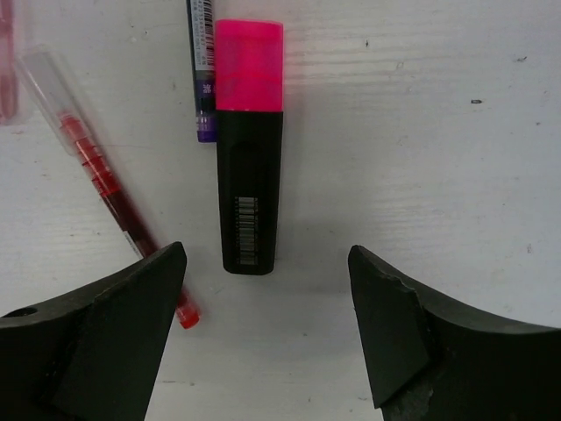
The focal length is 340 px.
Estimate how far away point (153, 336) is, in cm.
11.6
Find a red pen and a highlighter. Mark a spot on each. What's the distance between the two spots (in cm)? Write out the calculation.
Red pen: at (41, 74), depth ~ 14.8 cm
Highlighter: at (250, 46), depth ~ 12.6 cm
Offset in the image plane ~ 9.3 cm
Depth offset = 14.8 - 12.6 = 2.2 cm
Straight-line distance = sqrt(offset in the image plane**2 + depth offset**2) = sqrt(9.3**2 + 2.2**2) = 9.6 cm
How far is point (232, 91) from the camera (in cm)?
13.2
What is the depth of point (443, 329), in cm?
6.7
